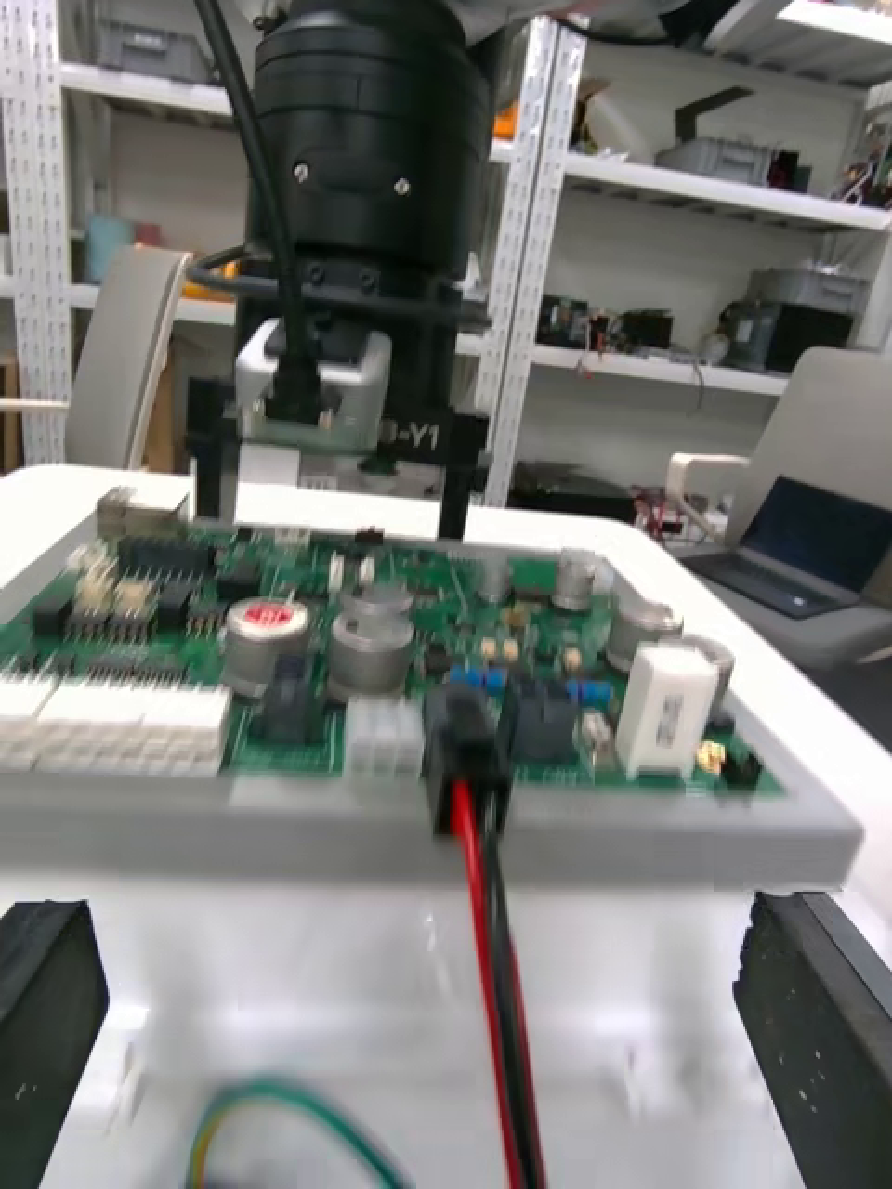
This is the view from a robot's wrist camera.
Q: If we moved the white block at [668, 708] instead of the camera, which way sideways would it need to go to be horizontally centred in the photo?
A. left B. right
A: A
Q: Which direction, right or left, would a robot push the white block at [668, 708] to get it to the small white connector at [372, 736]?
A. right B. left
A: B
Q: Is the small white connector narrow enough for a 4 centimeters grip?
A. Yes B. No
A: A
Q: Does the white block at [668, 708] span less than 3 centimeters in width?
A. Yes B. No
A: A
